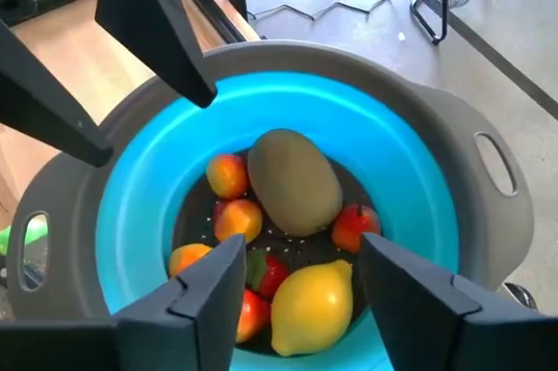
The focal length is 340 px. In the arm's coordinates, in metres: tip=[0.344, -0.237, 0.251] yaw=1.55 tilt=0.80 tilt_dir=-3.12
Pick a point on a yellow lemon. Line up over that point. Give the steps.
Yellow lemon: pixel (312, 301)
Spot straight below the gripper: (301, 285)
Gap right in the image ≈ 0.005 m
Gap up in the image ≈ -0.010 m
Image right, in the arm's axes = (cos(yaw), sin(yaw)) = (cos(1.55), sin(1.55)) = (0.021, 1.000)
Image up, in the arm's axes = (-sin(yaw), cos(yaw)) = (-1.000, 0.021)
Move = gap right · image right + gap up · image up = 0.005 · (0.021, 1.000) + (-0.010) · (-1.000, 0.021) = (0.010, 0.005) m
Target = tip + move = (0.344, -0.237) + (0.010, 0.005) = (0.354, -0.232) m
Length of the move = √(0.010² + 0.005²) = 0.011 m
Already lined up (within 0.02 m)? 0.011 < 0.02, so yes
